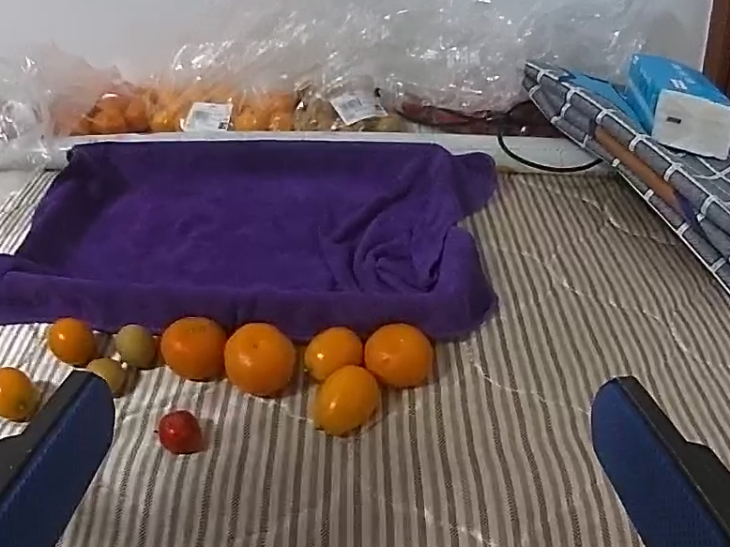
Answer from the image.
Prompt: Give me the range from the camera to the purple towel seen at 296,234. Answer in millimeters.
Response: 459 mm, roughly.

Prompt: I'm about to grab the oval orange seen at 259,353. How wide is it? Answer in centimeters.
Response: Around 4.2 cm across.

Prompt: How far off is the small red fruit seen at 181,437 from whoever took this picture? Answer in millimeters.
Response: Approximately 292 mm.

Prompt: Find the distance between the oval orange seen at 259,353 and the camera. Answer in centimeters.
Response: That's 32.2 cm.

